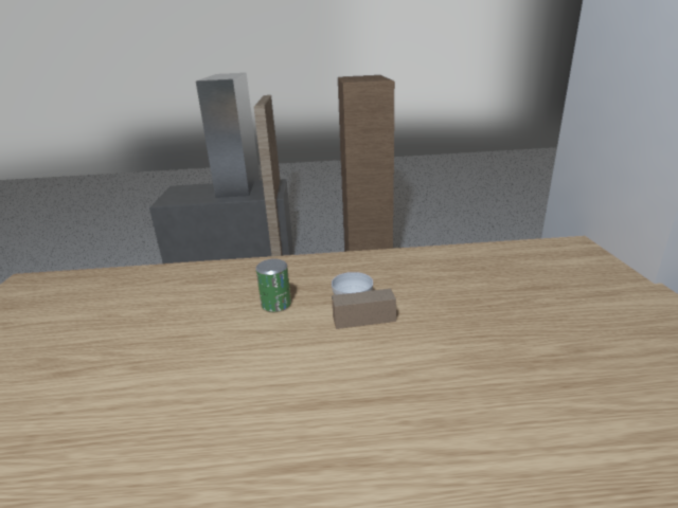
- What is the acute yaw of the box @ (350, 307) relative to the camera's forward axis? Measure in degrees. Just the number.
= 83
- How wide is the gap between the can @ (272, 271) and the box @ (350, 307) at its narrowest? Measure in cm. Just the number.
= 11.5
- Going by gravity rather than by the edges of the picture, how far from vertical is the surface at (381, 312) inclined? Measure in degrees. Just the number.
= 0
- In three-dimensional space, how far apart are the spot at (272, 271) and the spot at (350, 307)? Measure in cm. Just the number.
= 19.5
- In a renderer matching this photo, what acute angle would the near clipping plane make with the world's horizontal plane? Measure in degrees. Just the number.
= 64
